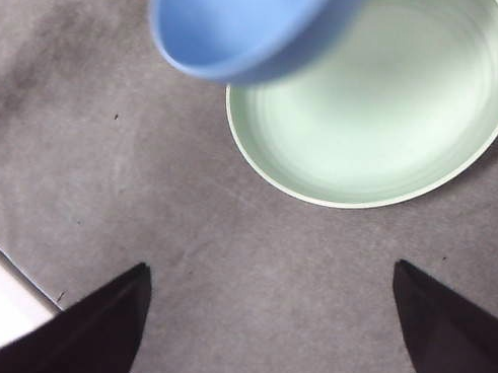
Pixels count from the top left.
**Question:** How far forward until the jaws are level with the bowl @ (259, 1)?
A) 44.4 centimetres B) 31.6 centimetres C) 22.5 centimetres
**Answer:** C)

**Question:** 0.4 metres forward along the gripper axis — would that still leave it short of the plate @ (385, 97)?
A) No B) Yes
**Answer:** A)

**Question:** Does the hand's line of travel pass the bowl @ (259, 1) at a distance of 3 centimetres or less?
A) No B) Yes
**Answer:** A)

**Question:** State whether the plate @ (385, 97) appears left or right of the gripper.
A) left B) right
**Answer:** B)

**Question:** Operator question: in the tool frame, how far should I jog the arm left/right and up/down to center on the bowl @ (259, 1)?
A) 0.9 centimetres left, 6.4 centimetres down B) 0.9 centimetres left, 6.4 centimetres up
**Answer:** B)

